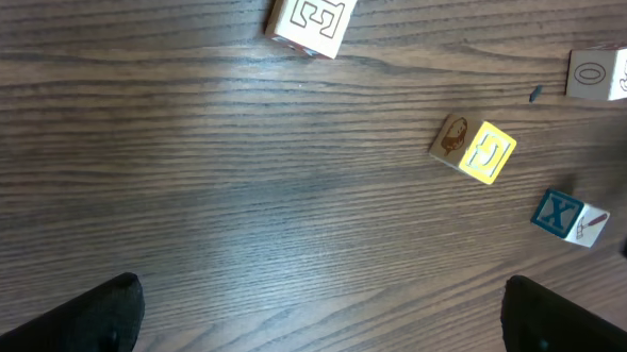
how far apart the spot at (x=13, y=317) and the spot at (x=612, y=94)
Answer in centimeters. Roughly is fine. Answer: roughly 36 cm
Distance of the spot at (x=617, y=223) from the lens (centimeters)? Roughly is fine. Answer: It's about 30 cm away.
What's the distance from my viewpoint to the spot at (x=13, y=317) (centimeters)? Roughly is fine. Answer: 18 cm, roughly.
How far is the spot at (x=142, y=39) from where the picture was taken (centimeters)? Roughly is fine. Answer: Roughly 16 cm from the viewpoint.
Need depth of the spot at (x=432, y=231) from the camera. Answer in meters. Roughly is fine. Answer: 0.24 m.
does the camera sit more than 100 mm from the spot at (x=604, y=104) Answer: Yep.
